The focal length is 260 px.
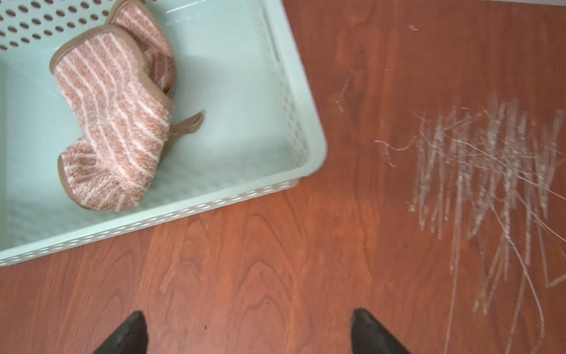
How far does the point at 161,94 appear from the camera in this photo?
20.8cm

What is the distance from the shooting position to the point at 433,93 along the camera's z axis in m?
0.275

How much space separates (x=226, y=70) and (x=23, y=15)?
0.745 ft

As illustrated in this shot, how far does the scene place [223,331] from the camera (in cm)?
22.9

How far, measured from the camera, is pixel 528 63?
0.281 m

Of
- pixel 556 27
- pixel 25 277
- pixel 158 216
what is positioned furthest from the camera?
pixel 556 27

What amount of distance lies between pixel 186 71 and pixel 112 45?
7.5 centimetres

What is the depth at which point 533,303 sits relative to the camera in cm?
23.4

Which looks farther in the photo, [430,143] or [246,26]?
[246,26]

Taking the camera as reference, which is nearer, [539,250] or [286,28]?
[286,28]

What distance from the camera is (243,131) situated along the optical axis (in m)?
0.270

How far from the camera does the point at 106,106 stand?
23.3cm

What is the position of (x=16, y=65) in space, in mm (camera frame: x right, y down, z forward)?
(-337, -132, 293)

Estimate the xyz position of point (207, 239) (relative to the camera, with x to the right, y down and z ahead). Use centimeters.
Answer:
(-7.6, 5.8, 24.8)

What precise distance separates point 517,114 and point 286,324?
283 mm

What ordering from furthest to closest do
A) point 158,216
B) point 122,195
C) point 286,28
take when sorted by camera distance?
point 122,195 → point 286,28 → point 158,216

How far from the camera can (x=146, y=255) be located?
0.245 metres

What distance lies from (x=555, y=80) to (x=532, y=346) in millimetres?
225

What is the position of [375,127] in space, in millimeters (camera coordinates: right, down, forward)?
(90, -45, 268)

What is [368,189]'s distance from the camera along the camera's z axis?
0.840 ft

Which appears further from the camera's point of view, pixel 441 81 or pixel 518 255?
pixel 441 81

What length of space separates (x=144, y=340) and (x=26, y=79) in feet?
1.236

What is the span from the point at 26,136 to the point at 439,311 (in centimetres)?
46.2
